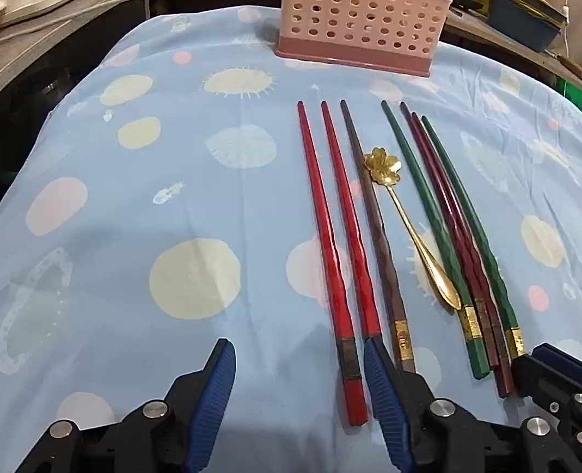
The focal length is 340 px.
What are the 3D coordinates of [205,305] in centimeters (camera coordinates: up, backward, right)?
(-3.2, -15.3, -4.1)

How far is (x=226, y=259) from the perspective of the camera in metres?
0.169

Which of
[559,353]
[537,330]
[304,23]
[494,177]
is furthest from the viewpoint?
[304,23]

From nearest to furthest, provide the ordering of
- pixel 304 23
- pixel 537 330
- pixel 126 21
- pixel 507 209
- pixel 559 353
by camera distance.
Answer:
pixel 559 353 < pixel 537 330 < pixel 507 209 < pixel 304 23 < pixel 126 21

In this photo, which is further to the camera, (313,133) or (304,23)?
(304,23)

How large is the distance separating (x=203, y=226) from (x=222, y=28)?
30.1 centimetres

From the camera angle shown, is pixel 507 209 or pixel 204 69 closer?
pixel 507 209

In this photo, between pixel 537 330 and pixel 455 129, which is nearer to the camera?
pixel 537 330

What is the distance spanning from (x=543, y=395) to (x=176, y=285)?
18.8 cm

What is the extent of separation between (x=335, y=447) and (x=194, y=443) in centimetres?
7.9

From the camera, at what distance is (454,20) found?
537mm

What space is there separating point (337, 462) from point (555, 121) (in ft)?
1.497

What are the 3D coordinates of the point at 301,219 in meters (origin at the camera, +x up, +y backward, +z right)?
(0.010, -0.190, 0.006)

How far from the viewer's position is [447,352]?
148 millimetres

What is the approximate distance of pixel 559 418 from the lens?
3.76 inches

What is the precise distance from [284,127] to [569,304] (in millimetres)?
246

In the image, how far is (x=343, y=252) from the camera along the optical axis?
180 mm

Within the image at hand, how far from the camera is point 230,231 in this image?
0.589 ft

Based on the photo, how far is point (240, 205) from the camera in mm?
191

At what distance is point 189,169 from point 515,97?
0.419 meters

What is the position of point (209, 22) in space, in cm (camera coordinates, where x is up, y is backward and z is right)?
(26.4, -34.2, -10.0)

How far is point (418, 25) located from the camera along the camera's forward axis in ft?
0.991

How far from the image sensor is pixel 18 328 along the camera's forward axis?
0.413 feet
